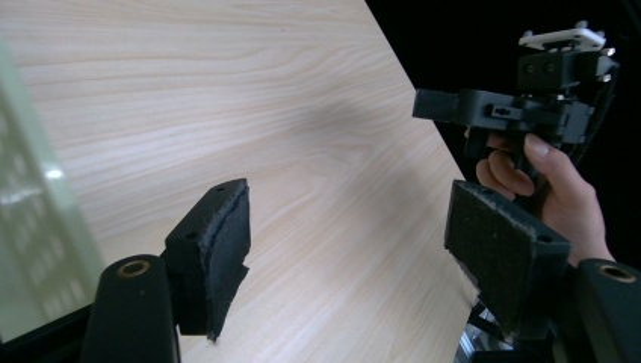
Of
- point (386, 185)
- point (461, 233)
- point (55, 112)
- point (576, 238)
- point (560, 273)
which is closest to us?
point (560, 273)

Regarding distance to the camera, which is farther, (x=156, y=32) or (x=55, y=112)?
(x=156, y=32)

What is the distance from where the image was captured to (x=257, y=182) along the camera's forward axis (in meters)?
0.26

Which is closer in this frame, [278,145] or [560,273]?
[560,273]

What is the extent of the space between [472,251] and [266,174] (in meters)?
0.20

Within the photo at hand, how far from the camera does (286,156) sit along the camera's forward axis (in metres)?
0.29

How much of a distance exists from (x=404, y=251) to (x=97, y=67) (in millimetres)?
309

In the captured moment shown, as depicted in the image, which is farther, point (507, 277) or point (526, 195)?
point (526, 195)

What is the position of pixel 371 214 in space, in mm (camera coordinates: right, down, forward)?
(52, 33, 336)

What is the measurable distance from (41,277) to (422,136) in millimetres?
458

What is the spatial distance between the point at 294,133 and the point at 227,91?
6.9cm

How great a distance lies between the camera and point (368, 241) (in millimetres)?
318

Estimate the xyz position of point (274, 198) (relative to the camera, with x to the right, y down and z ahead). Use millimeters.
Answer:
(-37, 14, 260)

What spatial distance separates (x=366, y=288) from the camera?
0.29m

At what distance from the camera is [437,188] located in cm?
45.9

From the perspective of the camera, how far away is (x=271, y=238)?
245 millimetres

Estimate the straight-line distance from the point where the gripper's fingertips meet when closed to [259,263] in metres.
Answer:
0.14

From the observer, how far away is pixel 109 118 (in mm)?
199

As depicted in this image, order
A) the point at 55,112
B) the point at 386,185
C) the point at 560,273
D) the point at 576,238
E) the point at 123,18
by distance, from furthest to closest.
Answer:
the point at 386,185 → the point at 576,238 → the point at 123,18 → the point at 55,112 → the point at 560,273

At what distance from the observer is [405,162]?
0.42 m

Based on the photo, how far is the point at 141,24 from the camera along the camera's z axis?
0.779ft

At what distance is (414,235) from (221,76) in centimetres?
26.3

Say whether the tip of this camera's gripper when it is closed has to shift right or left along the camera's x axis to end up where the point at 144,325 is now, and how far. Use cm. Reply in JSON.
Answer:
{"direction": "left", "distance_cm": 3.7}

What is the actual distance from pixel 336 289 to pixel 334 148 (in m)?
0.14

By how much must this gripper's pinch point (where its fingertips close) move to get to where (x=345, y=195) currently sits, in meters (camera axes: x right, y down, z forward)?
(0.014, 0.006, 0.206)

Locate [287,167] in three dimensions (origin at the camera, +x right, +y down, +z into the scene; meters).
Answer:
(-0.028, -0.013, 0.283)

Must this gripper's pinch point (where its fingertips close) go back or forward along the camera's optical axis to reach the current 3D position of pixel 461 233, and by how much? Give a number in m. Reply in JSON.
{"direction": "back", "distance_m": 0.021}
